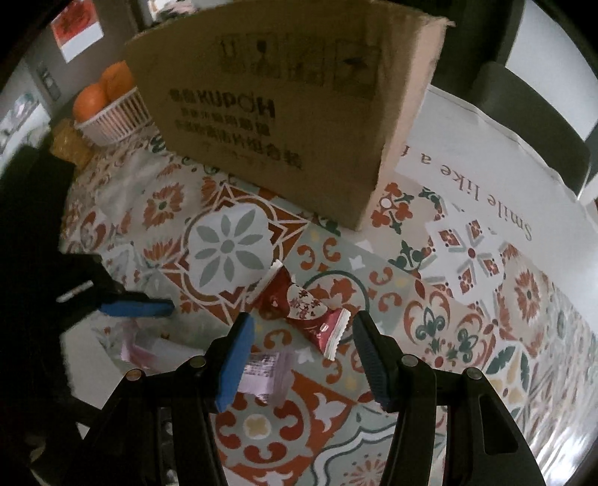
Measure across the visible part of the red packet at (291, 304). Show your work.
True span ~ 6.4 cm
Endpoints: (260, 281), (339, 339)
Span in the image = sqrt((339 - 260)**2 + (339 - 281)**2) = 98 px
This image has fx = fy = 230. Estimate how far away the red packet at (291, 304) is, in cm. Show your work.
Distance from the camera = focal length * true span / span in the image = 230 * 6.4 / 98 = 15.0 cm
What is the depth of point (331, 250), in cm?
16.8
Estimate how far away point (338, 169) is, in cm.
11.7
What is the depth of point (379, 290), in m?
0.156
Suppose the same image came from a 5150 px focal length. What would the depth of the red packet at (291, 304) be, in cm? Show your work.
Distance from the camera = focal length * true span / span in the image = 5150 * 6.4 / 98 = 336.3 cm
